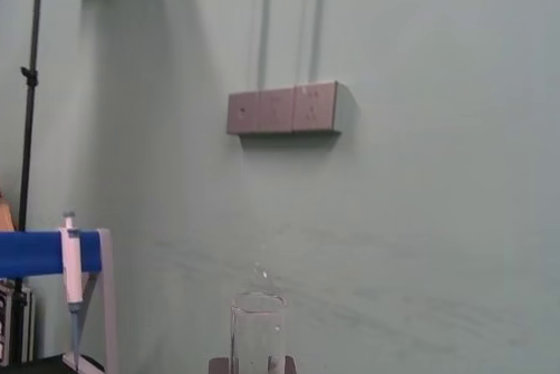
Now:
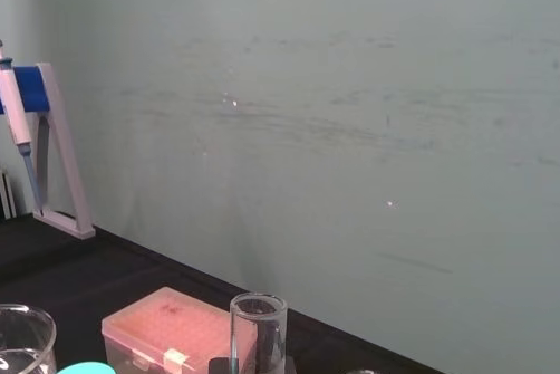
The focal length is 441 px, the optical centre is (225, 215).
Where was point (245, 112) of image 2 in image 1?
[274, 284]
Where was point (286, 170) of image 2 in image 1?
[307, 346]
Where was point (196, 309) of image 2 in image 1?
out of view
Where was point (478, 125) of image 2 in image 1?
[492, 341]
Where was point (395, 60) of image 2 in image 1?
[415, 268]
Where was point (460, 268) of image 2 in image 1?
out of view
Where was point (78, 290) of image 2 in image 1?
out of view
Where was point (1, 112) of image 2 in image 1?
[61, 271]
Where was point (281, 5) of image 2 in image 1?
[315, 201]
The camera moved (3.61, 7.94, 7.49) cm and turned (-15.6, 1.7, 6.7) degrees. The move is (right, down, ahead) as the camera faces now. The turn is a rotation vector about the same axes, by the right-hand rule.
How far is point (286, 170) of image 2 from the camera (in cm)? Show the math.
Same point in image 1: (307, 346)
Lens distortion: small
Corrected for the turn = (307, 346) rotated by (15.6, -1.7, -6.7) degrees = (298, 213)
Parallax in y = 213 - 170 = 43 px
Pixels from centre = 213 - 215 = -2 px
Depth = (focal length * move down - pixels from centre * move ahead) / parallax = (441 * 7.94 - (-2) * 7.49) / 43 = (3501.54 - (-14.98)) / 43 = 3516.52 / 43 = 81.8 cm
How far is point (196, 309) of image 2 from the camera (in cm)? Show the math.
Same point in image 1: out of view, so can't triangulate
Estimated depth ~ 41.0 cm
